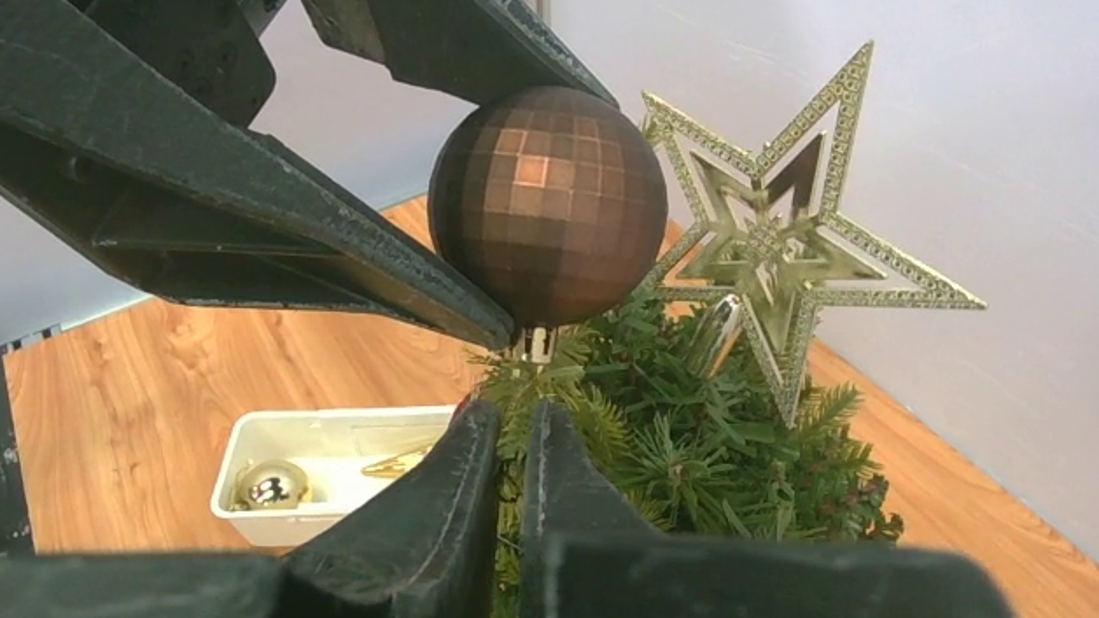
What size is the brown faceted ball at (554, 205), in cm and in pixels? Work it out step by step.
Real size ~ 4.5 cm
Endpoints: (463, 124), (640, 281)
Apparent size = sqrt((640 - 463)**2 + (281 - 124)**2) = 237 px
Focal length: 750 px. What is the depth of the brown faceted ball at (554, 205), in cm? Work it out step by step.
Depth = focal length * real size / apparent size = 750 * 4.5 / 237 = 14.2 cm
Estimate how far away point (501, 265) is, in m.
0.137
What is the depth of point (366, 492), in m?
0.631
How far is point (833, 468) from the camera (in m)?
0.257
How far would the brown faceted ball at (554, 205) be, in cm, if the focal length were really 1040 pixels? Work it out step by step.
Depth = focal length * real size / apparent size = 1040 * 4.5 / 237 = 19.7 cm
